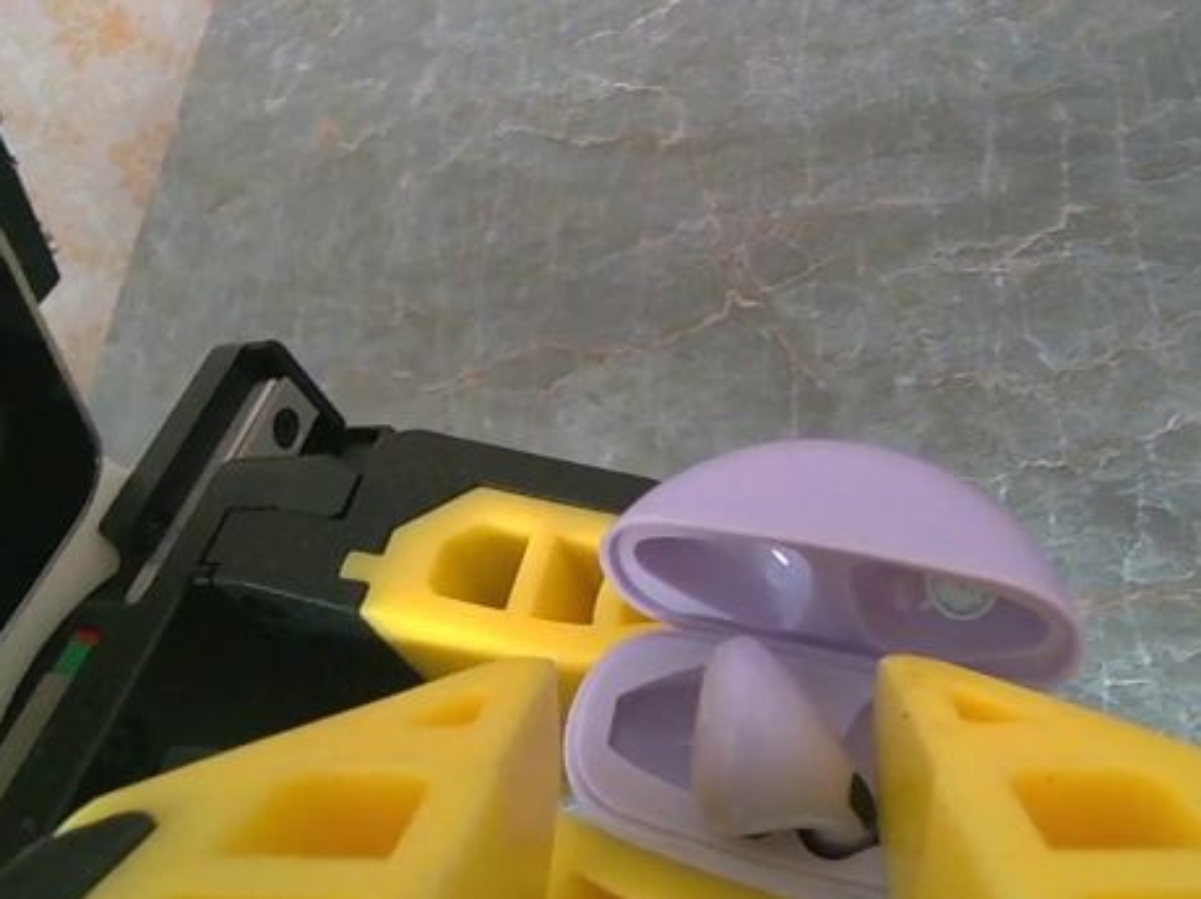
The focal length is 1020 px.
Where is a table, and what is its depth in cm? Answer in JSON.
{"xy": [913, 16], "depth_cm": 30.3}
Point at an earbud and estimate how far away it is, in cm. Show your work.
Location: (769, 733)
Edge pixels: (706, 667), (818, 855)
Size in the image = √((818 - 706)² + (855 - 667)²) = 219 px
Real size ≈ 2.0 cm
Distance = focal length · real size / size in the image = 1020 · 2.0 / 219 = 9.3 cm
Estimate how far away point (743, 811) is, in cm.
9.1
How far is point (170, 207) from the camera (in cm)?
58.0
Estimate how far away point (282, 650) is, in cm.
12.7
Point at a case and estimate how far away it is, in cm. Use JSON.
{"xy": [631, 707], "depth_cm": 10.3}
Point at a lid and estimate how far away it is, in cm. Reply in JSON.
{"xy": [840, 551], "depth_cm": 9.4}
